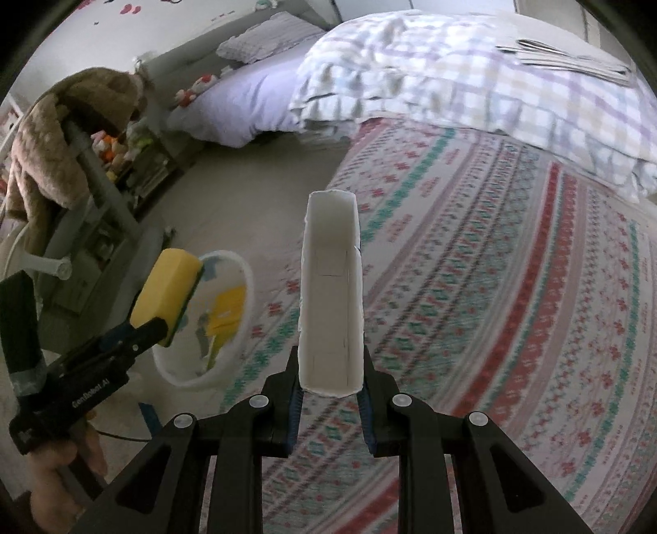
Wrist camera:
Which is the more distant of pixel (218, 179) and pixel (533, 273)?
Pixel (218, 179)
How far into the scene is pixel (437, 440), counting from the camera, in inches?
2.2 in
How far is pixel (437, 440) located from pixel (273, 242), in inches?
28.6 in
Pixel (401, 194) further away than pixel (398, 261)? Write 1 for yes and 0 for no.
1
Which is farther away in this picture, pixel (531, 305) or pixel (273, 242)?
Pixel (273, 242)
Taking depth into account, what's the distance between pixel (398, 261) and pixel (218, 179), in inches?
45.3 in
